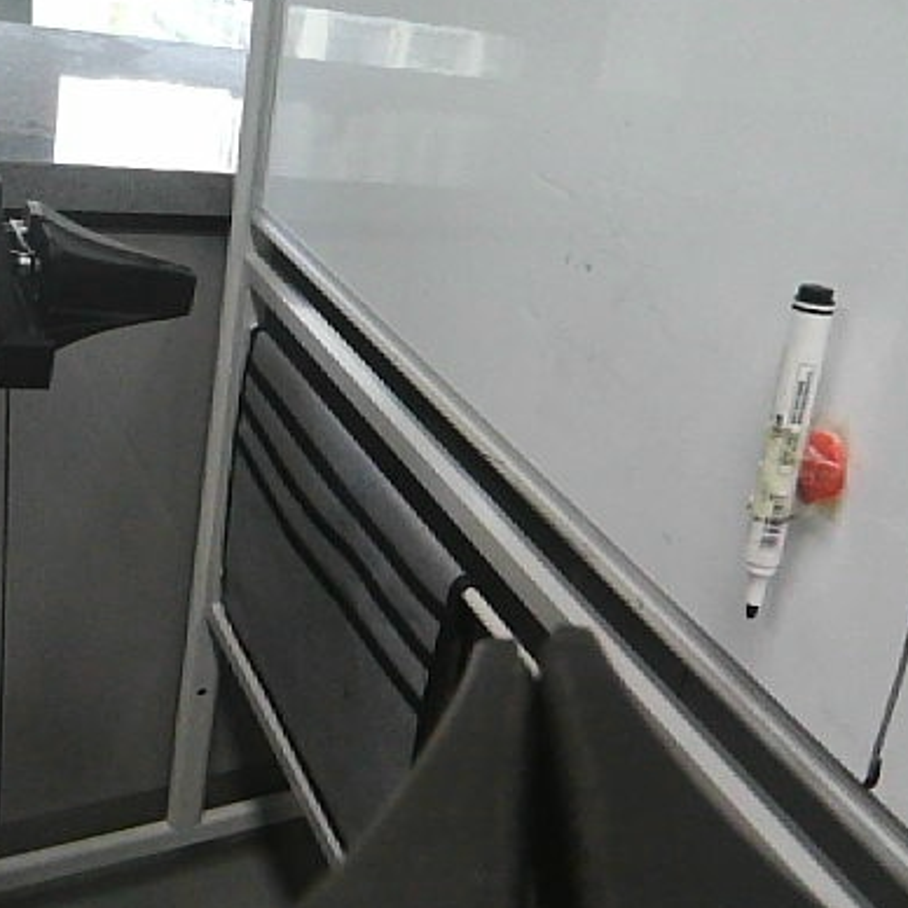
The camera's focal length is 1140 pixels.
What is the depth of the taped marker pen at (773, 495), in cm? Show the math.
Real size ≈ 13.9 cm
Edge pixels: (748, 616), (817, 287)
Apparent size = sqrt((817 - 748)^2 + (616 - 287)^2) = 336 px
Depth = focal length * real size / apparent size = 1140 * 13.9 / 336 = 47.2 cm
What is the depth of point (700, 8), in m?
0.495
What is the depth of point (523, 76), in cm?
61.9
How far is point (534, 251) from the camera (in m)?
0.615
